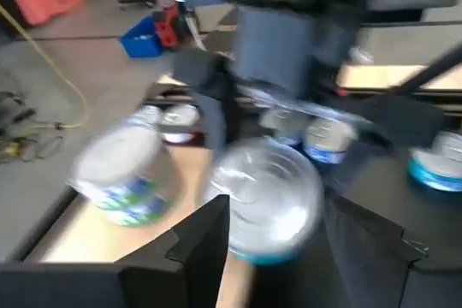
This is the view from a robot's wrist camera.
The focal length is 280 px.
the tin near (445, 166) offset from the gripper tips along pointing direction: 9.8 in.
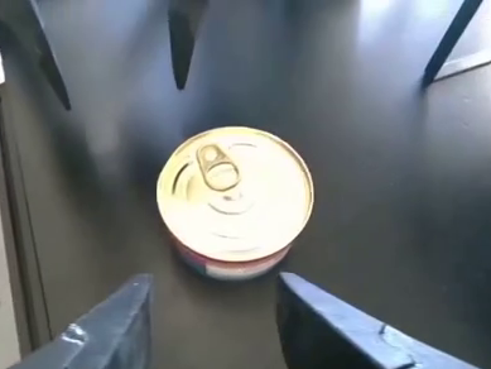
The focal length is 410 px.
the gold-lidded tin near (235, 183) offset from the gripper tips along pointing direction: 5.2 in.
